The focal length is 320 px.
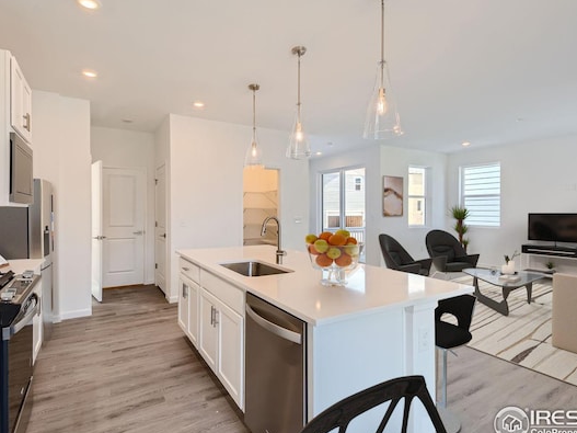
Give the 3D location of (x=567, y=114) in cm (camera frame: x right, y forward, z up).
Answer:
(399, 471, 146)

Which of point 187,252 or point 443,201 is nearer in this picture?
point 187,252

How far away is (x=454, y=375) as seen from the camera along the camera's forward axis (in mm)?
2552

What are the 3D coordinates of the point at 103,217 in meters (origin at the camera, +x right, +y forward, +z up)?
(-3.03, 5.13, -0.02)

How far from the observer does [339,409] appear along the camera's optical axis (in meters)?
0.68

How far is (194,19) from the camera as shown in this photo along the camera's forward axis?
2.29 m

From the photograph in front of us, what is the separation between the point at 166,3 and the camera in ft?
6.93

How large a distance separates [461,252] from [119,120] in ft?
19.7

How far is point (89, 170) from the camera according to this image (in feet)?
12.9

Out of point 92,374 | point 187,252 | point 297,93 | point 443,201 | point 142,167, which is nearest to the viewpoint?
point 92,374

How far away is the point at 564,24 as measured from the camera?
2432 mm

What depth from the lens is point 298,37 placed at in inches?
100

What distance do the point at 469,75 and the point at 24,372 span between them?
4.35m

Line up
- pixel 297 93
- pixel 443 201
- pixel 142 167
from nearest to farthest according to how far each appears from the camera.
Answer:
1. pixel 297 93
2. pixel 142 167
3. pixel 443 201

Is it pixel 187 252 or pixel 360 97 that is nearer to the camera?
pixel 187 252

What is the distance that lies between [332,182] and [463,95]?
4590mm

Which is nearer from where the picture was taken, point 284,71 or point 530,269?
point 284,71

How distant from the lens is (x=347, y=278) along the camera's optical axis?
6.41ft

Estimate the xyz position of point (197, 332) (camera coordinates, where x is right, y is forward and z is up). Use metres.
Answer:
(-0.76, 2.63, -0.96)

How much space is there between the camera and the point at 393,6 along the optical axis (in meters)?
2.19

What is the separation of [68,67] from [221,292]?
2.72 metres

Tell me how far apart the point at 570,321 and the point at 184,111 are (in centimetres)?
484

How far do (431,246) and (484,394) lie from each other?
11.7 feet
